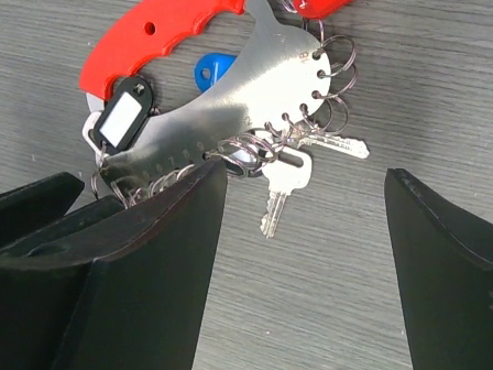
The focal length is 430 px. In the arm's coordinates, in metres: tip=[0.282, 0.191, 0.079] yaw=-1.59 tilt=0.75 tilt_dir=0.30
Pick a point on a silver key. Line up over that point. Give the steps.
Silver key: pixel (288, 177)
Going straight down, the gripper lands at: (340, 141)
Error right in the image ≈ -0.026 m
Error up in the image ≈ -0.020 m
Image right, in the arm's axes = (cos(yaw), sin(yaw)) = (cos(-1.59), sin(-1.59)) = (-0.019, -1.000)
Image up, in the arm's axes = (-sin(yaw), cos(yaw)) = (1.000, -0.019)
Move = error right × image right + error up × image up = -0.026 × (-0.019, -1.000) + (-0.020) × (1.000, -0.019) = (-0.020, 0.026) m
Target = tip + move = (0.282, 0.191) + (-0.020, 0.026) = (0.262, 0.217) m
Length of the move = √((-0.020)² + 0.026²) = 0.033 m
Lined up before moving (within 0.02 m)? 0.033 ≥ 0.02, so no
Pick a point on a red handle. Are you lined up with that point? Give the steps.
Red handle: pixel (181, 9)
Going straight down, the gripper lands at: (340, 141)
Error right in the image ≈ -0.076 m
Error up in the image ≈ 0.062 m
Image right, in the arm's axes = (cos(yaw), sin(yaw)) = (cos(-1.59), sin(-1.59)) = (-0.019, -1.000)
Image up, in the arm's axes = (-sin(yaw), cos(yaw)) = (1.000, -0.019)
Move = error right × image right + error up × image up = -0.076 × (-0.019, -1.000) + 0.062 × (1.000, -0.019) = (0.063, 0.075) m
Target = tip + move = (0.282, 0.191) + (0.063, 0.075) = (0.345, 0.266) m
Length of the move = √(0.063² + 0.075²) = 0.098 m
Lined up (within 0.02 m)? 0.098 ≥ 0.02, so no
